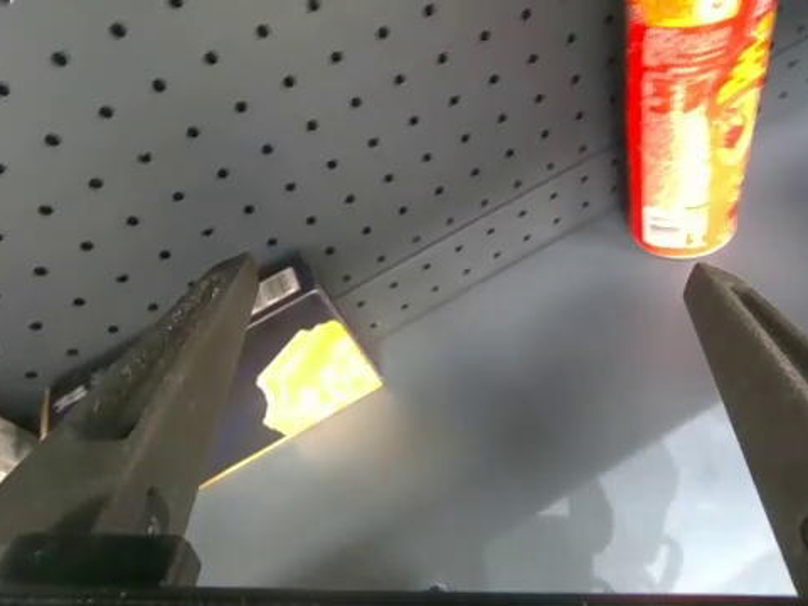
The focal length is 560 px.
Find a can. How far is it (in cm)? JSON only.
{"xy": [699, 41], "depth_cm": 25.7}
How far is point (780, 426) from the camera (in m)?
0.092
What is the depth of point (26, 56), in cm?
21.0
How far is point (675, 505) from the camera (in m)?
0.282
